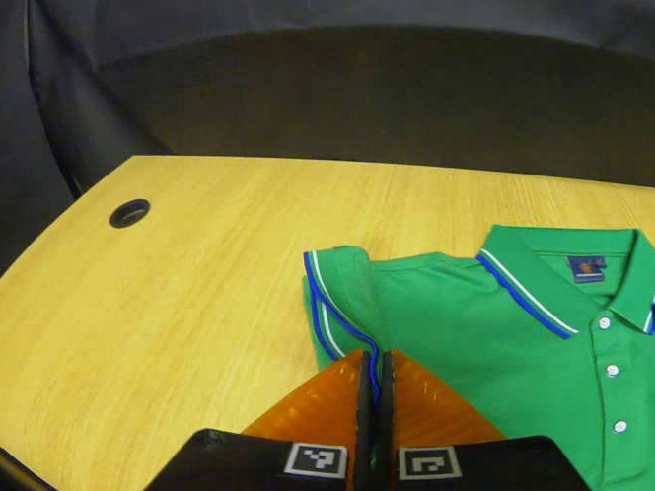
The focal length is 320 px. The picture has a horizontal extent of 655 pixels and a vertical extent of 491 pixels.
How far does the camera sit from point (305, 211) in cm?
29.1

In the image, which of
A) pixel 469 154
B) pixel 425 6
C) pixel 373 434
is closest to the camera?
pixel 373 434

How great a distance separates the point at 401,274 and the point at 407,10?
240 millimetres

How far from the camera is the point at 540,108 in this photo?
0.209m

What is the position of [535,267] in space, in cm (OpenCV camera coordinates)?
(15.4, 2.3, 20.0)

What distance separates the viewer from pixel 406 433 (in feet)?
0.260

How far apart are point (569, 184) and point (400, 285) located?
0.239m

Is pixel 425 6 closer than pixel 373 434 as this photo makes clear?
No

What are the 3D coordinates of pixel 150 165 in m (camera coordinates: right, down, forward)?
(-0.274, -0.127, 0.413)

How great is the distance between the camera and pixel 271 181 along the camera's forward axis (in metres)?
0.333

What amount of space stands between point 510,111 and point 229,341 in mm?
315

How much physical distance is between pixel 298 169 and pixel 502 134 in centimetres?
22.2

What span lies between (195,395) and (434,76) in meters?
0.335

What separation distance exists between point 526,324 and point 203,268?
0.253 metres

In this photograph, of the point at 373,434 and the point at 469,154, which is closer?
the point at 373,434

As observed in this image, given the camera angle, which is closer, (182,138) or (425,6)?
(425,6)

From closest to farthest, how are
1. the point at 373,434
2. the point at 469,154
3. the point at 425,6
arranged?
1. the point at 373,434
2. the point at 425,6
3. the point at 469,154

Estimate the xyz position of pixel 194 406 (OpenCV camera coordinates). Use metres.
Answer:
(-0.093, 0.125, 0.175)

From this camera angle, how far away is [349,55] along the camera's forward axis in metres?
0.226

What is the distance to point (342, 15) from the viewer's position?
0.640 feet

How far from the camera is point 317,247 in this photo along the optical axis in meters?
0.259

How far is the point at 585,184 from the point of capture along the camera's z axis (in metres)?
0.259

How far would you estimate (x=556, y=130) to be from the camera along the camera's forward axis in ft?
0.726
